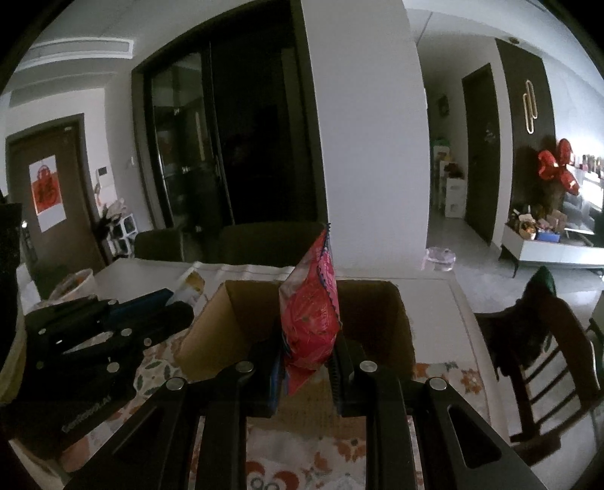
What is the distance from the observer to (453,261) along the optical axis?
1.446m

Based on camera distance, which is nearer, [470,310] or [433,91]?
[470,310]

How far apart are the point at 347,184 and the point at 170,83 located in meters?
1.648

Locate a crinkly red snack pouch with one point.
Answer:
[309,320]

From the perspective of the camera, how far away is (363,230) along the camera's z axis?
1335mm

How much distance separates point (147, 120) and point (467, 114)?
3.658 m

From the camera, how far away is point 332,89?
38.60 inches

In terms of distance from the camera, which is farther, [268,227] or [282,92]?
[282,92]

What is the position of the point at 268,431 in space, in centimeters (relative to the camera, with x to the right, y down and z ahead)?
(-4.9, 22.9, 24.6)

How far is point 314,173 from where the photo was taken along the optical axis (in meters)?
1.259

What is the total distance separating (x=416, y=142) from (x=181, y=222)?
6.170 ft

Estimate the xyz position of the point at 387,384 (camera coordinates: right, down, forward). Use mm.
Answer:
(27, 41, 66)

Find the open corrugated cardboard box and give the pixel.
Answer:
(242, 320)

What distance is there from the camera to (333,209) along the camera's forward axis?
1314mm

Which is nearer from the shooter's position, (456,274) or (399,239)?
(399,239)

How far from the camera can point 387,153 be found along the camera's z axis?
1089 mm

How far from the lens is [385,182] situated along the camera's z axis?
116.8 cm

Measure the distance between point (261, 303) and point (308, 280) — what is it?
23.8cm

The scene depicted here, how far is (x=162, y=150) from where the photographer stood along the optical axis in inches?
59.69
